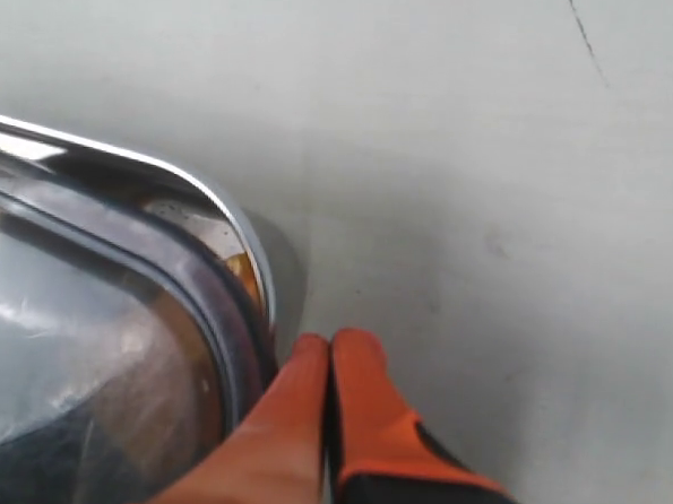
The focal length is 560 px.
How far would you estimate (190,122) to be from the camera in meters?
0.191

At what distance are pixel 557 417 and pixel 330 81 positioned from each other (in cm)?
12.2

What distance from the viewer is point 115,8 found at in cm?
19.7

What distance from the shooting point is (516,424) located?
0.546 ft

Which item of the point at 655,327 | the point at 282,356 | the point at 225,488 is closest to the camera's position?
the point at 225,488

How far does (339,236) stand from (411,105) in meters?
0.047

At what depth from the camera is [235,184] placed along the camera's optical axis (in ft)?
0.613

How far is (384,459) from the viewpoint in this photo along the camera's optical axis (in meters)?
0.074

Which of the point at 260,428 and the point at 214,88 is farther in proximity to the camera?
the point at 214,88

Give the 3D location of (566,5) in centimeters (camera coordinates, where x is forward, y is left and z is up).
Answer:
(15.9, -6.6, 7.1)

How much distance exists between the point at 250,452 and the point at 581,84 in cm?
13.9

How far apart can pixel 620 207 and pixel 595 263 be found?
0.017 m

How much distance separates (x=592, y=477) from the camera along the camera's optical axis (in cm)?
16.2

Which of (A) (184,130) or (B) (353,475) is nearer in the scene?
(B) (353,475)

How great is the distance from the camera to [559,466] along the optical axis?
164mm

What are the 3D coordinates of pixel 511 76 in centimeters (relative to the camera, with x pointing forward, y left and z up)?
(16.4, -5.2, 5.2)

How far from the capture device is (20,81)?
0.683ft

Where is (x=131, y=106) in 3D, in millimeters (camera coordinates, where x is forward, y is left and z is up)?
(196, 72, 52)

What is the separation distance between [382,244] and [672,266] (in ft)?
0.263

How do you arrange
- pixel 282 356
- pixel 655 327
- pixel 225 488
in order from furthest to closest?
pixel 282 356
pixel 655 327
pixel 225 488

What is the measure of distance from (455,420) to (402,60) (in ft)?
0.367

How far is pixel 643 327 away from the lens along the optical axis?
0.157m

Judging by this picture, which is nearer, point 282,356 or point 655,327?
point 655,327
